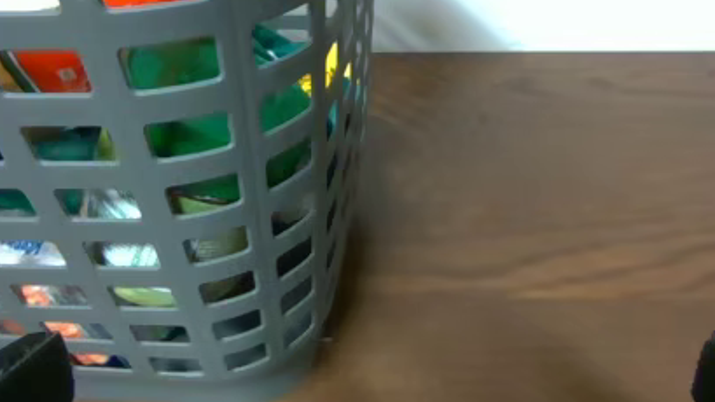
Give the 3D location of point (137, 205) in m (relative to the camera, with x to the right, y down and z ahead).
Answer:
(-0.067, 0.001, 0.177)

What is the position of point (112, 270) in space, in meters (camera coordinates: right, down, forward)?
(-0.084, 0.023, 0.200)

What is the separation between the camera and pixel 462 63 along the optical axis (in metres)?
0.578

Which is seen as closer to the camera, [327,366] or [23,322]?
[23,322]

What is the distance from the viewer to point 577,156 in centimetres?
43.0

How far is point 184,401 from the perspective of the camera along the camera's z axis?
277mm

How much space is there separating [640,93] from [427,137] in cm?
21.0

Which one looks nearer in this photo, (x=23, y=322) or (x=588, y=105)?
(x=23, y=322)

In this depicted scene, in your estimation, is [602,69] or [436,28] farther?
[436,28]

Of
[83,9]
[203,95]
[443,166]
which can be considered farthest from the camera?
[443,166]

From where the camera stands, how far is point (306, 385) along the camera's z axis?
28.9 centimetres

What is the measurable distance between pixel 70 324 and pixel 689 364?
287mm

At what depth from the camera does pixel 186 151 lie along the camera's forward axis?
176 millimetres

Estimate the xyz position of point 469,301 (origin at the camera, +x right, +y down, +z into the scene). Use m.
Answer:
(0.064, 0.057, 0.324)

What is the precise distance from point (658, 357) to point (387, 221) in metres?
0.180

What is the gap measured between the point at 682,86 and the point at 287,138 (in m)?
0.473

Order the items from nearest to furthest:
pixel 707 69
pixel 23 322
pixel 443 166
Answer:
pixel 23 322, pixel 443 166, pixel 707 69

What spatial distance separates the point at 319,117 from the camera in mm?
193

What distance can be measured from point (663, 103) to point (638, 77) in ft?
0.177

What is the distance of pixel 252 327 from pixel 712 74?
0.515 metres

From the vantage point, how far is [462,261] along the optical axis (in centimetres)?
35.1

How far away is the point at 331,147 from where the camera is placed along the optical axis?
223mm

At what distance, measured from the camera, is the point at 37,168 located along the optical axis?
17.1 cm
